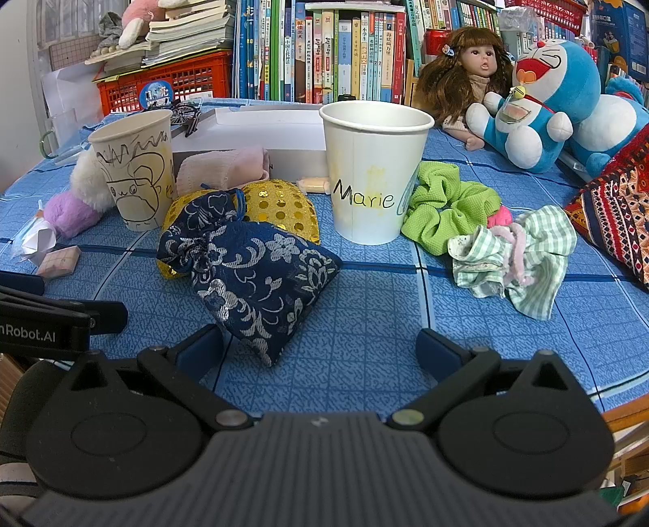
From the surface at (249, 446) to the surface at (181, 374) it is 1.3 in.
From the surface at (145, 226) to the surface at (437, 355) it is 9.4 in.
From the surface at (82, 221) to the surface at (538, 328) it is 14.9 in.
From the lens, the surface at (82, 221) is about 8.5 in away.
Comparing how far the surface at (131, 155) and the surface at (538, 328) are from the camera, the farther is the surface at (131, 155).
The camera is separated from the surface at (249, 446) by 1.9 in.
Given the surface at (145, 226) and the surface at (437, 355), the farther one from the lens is the surface at (145, 226).
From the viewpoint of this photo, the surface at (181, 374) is 2.7 in away.
